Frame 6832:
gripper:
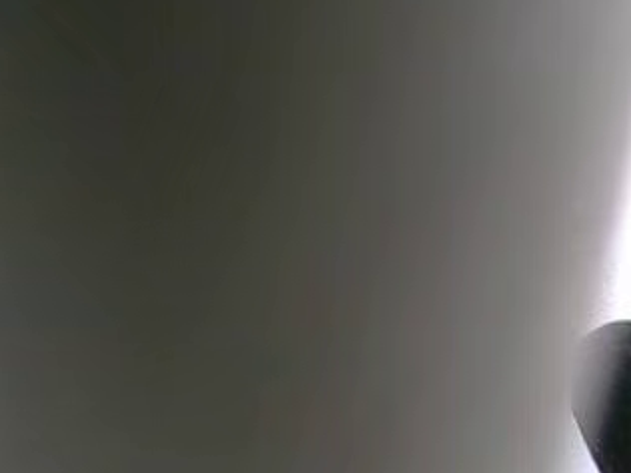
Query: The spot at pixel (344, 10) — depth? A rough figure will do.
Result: 6 cm
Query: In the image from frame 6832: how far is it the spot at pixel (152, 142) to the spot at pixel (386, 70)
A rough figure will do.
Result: 2 cm
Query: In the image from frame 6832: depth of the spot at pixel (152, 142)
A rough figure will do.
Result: 6 cm
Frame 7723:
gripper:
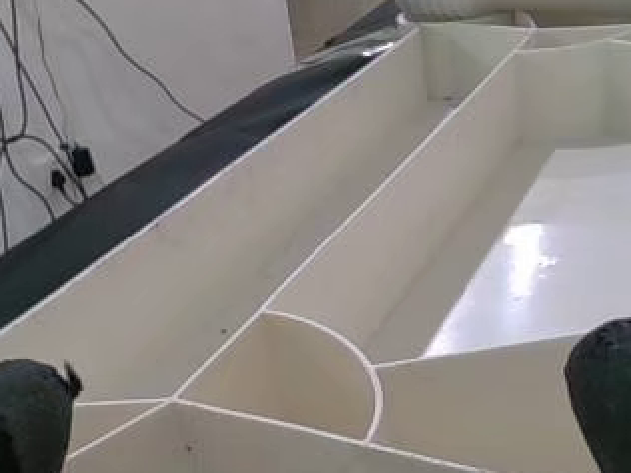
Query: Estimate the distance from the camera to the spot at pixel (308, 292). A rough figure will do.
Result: 18 cm
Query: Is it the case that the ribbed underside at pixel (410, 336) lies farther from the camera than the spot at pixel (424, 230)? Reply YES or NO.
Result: NO
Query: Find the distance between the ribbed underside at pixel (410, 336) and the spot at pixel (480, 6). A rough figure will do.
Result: 18 cm
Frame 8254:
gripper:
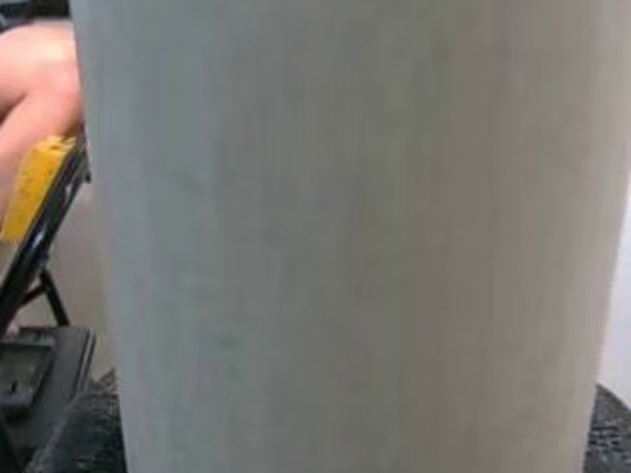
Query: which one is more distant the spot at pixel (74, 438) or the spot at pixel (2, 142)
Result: the spot at pixel (2, 142)
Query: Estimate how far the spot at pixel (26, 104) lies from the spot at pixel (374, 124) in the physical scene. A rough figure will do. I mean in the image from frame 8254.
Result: 101 cm
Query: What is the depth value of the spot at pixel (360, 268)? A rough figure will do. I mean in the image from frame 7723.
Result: 20 cm
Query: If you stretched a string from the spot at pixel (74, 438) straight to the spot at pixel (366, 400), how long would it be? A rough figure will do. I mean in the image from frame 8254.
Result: 3 cm
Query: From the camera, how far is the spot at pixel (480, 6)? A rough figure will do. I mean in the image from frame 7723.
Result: 32 cm
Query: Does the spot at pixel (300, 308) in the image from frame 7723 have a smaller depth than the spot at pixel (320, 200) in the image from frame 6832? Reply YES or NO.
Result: NO
